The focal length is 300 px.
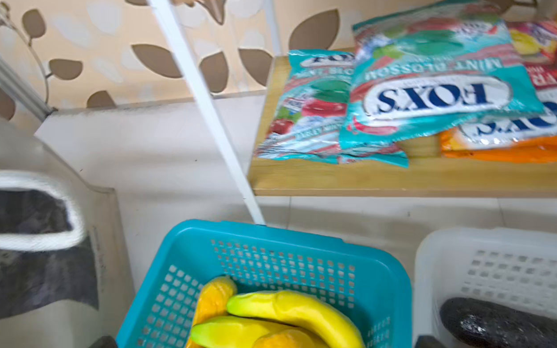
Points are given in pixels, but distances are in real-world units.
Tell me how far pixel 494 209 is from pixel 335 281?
0.770 feet

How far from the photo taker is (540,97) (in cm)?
23.5

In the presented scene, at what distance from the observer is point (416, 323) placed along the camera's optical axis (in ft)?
0.809

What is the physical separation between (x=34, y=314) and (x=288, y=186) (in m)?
0.273

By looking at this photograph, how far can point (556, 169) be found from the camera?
0.750 ft

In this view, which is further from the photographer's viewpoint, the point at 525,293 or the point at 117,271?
the point at 117,271

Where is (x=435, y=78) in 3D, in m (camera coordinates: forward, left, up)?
(0.233, -0.119, 0.067)

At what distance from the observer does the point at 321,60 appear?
32.5 cm

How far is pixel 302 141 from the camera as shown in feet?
0.857

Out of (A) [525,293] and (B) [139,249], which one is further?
(B) [139,249]

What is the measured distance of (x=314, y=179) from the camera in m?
0.272

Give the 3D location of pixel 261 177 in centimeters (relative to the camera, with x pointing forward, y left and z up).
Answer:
(28.6, 1.6, -0.4)

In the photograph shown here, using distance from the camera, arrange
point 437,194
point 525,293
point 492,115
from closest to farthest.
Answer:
point 492,115, point 437,194, point 525,293

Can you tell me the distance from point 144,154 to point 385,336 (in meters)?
0.532

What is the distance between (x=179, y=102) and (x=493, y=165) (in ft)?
2.054

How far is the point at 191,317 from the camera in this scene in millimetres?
361

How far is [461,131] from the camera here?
0.245 m

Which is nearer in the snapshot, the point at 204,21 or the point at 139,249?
the point at 139,249

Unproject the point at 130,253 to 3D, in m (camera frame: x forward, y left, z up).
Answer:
(0.467, 0.239, -0.120)

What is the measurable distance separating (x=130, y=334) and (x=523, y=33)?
1.472ft

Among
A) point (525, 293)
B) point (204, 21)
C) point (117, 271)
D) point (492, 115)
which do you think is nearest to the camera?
point (492, 115)

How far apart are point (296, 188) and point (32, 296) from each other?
0.285 meters

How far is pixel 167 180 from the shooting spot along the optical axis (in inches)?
21.53
